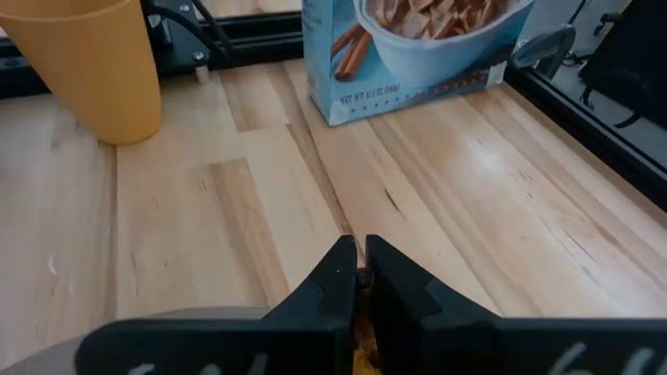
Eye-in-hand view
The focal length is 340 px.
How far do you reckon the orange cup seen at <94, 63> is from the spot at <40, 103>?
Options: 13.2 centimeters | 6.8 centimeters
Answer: 13.2 centimeters
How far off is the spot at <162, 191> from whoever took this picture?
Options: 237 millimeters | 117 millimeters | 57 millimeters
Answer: 237 millimeters
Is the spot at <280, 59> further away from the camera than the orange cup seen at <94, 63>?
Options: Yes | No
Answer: Yes
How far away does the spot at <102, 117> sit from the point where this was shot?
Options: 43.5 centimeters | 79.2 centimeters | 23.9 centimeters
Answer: 23.9 centimeters
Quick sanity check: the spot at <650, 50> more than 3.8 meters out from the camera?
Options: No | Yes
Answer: No
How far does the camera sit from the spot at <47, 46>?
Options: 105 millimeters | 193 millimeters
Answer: 193 millimeters
